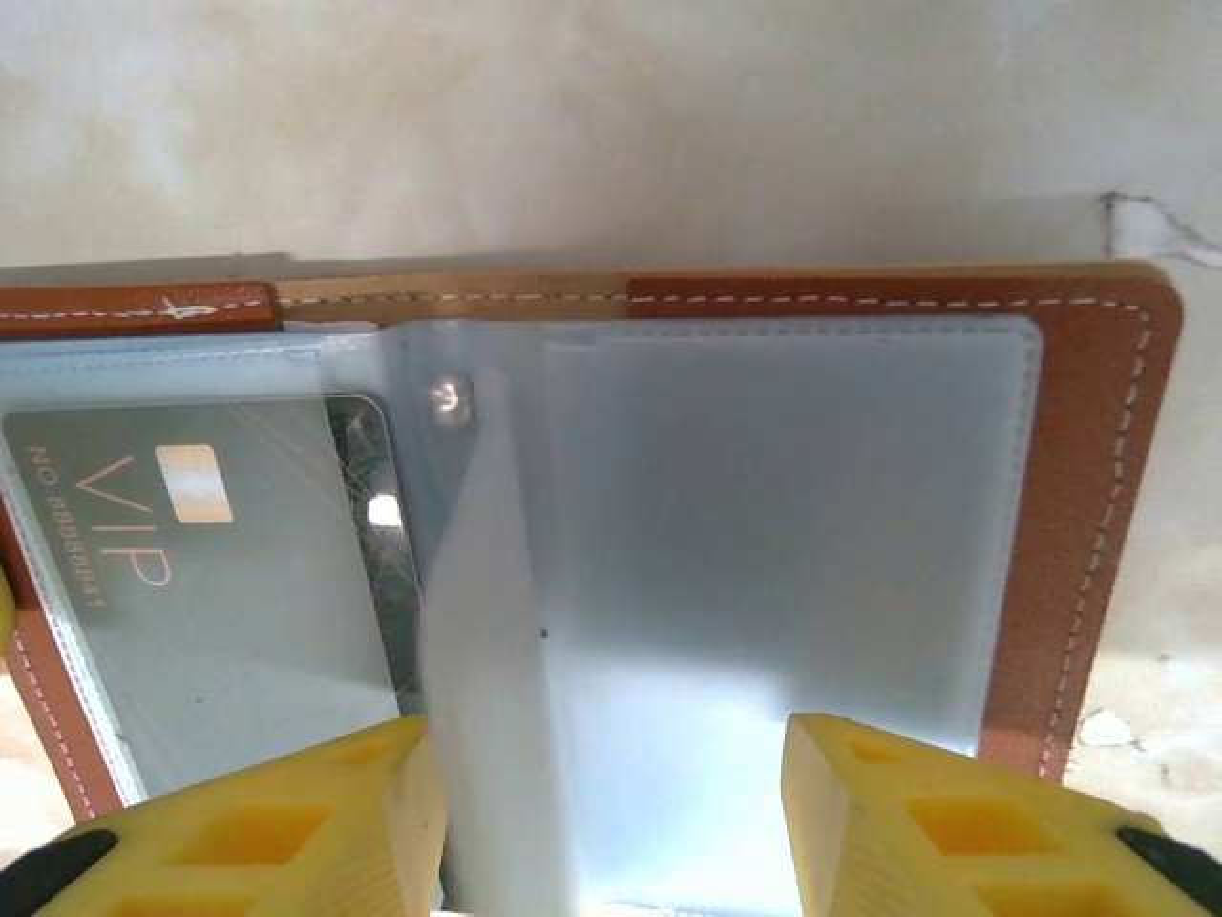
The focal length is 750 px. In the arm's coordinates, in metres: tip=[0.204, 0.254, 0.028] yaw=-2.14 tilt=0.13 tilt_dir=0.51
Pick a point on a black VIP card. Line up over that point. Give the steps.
Black VIP card: pixel (226, 539)
Spot straight below the gripper: (627, 670)
Error right in the picture ≈ -0.056 m
Error up in the picture ≈ 0.019 m
Picture right, in the arm's axes = (cos(yaw), sin(yaw)) = (cos(-2.14), sin(-2.14)) = (-0.539, -0.842)
Picture up, in the arm's axes = (-sin(yaw), cos(yaw)) = (0.842, -0.539)
Move = error right * picture right + error up * picture up = -0.056 * (-0.539, -0.842) + 0.019 * (0.842, -0.539) = (0.046, 0.037) m
New position = tip + move = (0.204, 0.254) + (0.046, 0.037) = (0.250, 0.291) m
Distance to move = sqrt(0.046^2 + 0.037^2) = 0.059 m
Lined up before the move (within 0.02 m)? 0.059 >= 0.02, so no
